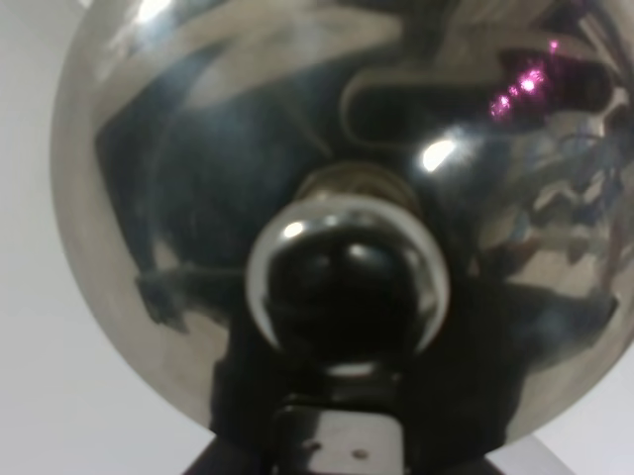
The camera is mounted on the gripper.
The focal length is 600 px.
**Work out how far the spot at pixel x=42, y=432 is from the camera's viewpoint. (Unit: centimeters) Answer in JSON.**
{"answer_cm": 38.3}

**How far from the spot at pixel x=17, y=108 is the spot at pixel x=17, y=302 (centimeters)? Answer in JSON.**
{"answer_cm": 12.5}

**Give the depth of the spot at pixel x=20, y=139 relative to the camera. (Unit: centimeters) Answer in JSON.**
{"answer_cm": 39.1}

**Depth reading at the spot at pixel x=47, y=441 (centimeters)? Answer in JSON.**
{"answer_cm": 38.1}

